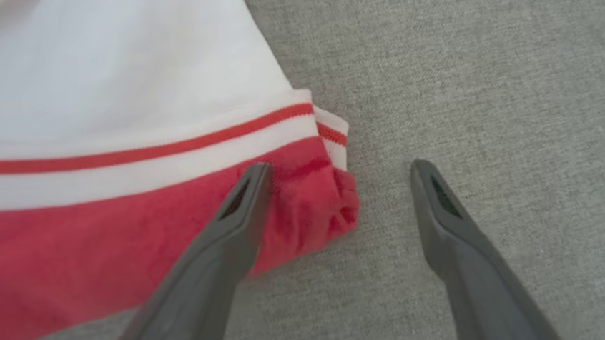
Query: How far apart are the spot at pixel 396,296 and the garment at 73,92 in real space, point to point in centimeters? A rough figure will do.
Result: 13
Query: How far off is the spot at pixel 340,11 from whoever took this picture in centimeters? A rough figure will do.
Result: 12
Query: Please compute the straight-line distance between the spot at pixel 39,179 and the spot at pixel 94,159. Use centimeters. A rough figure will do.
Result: 2
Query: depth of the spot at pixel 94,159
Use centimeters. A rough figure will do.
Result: 12
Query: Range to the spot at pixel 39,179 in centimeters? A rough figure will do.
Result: 12
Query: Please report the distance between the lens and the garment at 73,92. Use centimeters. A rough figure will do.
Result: 13
